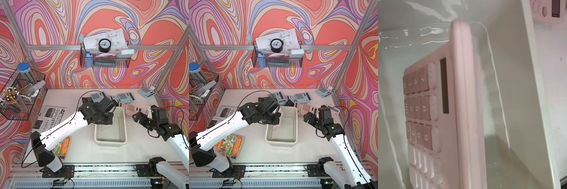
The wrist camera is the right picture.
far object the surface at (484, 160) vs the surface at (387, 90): surface at (387, 90)
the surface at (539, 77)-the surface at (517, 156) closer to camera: surface at (539, 77)
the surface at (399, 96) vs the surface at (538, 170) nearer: surface at (538, 170)
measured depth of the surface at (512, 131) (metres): 0.296
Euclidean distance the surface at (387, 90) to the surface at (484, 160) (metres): 0.266
